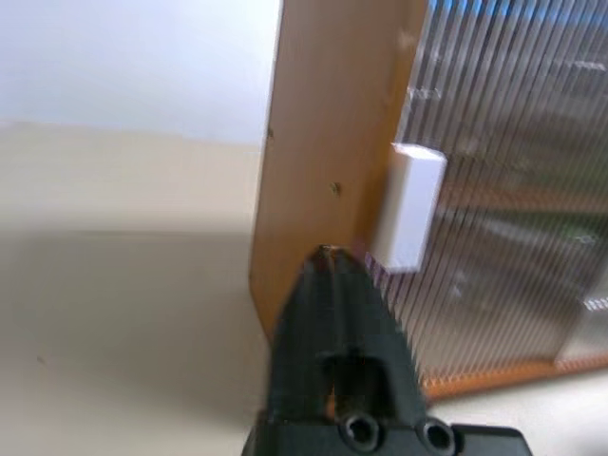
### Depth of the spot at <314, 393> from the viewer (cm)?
6.5cm

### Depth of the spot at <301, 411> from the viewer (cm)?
6.2cm

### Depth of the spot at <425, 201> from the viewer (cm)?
14.5cm

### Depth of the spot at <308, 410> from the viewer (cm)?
6.3cm

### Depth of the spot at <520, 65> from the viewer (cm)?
15.4cm

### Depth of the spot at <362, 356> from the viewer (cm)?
7.1cm

